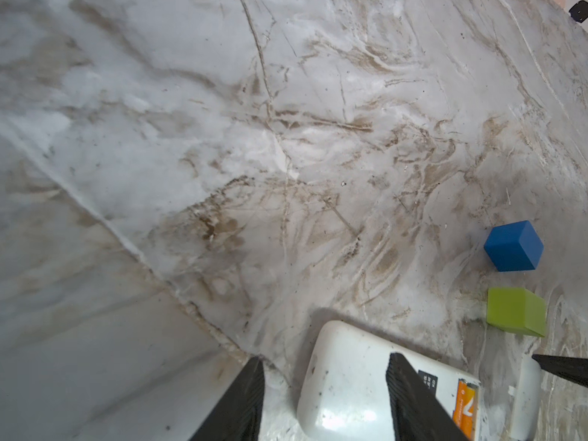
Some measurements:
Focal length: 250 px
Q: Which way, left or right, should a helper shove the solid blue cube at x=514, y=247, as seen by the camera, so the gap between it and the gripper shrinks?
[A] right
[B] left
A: B
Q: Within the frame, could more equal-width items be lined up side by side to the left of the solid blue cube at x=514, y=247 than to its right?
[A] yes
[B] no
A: A
